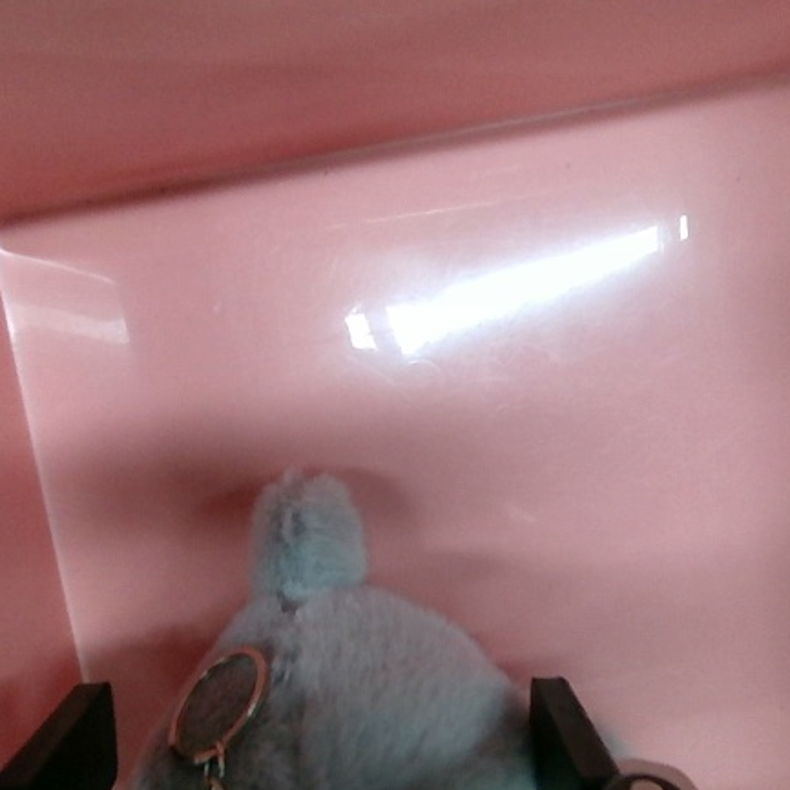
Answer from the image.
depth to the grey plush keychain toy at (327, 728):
14 centimeters
